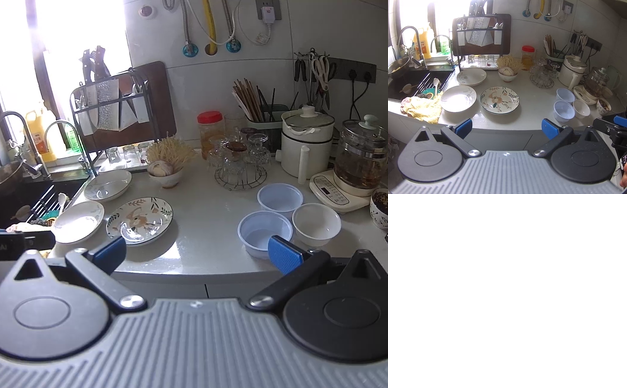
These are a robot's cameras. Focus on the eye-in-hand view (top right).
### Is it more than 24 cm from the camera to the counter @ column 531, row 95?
Yes.

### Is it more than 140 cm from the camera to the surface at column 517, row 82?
No.

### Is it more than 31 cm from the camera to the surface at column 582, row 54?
Yes.

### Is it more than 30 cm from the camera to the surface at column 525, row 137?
Yes.

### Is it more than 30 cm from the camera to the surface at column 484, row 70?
Yes.

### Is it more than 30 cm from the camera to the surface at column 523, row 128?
Yes.

